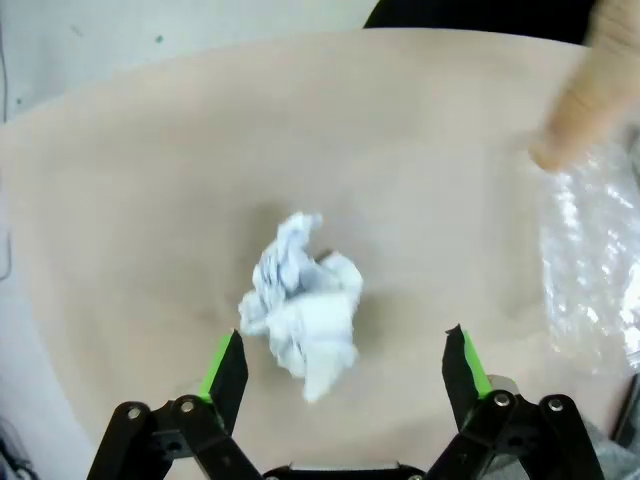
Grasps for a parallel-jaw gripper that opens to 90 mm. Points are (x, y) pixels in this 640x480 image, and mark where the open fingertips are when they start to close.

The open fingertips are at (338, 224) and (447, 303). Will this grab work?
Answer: No

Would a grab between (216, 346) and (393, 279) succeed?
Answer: Yes

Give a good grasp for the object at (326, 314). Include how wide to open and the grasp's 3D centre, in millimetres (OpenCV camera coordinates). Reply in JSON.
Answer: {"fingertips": [[230, 252], [361, 328]], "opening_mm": 69, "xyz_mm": [-11, 21, 157]}

